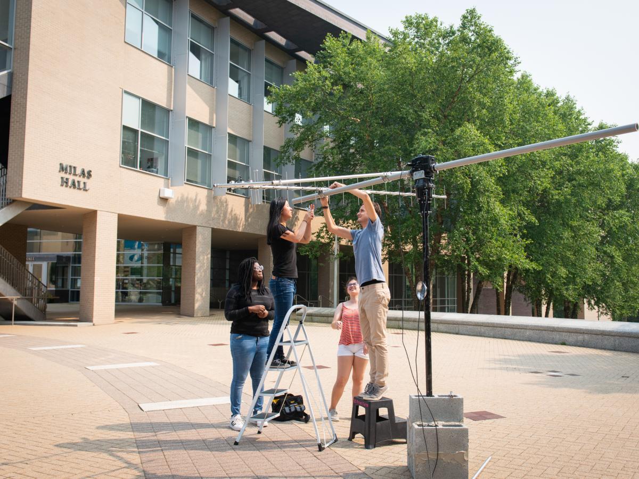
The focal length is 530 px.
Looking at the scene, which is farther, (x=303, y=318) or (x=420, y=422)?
(x=303, y=318)

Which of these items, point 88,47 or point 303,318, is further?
point 88,47

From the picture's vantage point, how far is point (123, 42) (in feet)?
68.5

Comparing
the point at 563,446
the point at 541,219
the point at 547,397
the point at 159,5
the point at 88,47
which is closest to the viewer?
the point at 563,446

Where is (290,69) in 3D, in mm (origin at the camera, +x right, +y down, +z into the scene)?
(-1709, -9986, 31297)

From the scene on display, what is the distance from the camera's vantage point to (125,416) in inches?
255

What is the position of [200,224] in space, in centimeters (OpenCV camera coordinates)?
(-545, -70, 2436)

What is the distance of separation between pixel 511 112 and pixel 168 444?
22.2 meters

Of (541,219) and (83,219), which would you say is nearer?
(83,219)

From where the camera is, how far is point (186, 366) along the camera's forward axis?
1038 centimetres

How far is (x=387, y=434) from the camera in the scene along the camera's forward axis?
544cm

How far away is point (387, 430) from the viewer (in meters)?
5.46

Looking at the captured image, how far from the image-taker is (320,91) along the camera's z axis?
78.9 ft

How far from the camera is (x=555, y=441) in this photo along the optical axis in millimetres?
5586

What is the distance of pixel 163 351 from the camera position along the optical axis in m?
12.8

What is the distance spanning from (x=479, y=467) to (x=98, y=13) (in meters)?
20.7

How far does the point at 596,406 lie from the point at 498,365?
4.01 m

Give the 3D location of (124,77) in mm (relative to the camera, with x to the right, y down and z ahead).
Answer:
(-7701, -6416, 21031)

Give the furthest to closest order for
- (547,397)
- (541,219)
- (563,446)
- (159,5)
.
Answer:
1. (541,219)
2. (159,5)
3. (547,397)
4. (563,446)

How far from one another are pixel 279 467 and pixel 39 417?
341cm

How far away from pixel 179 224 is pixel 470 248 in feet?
42.8

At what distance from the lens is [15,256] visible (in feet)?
77.9

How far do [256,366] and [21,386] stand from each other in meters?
4.44
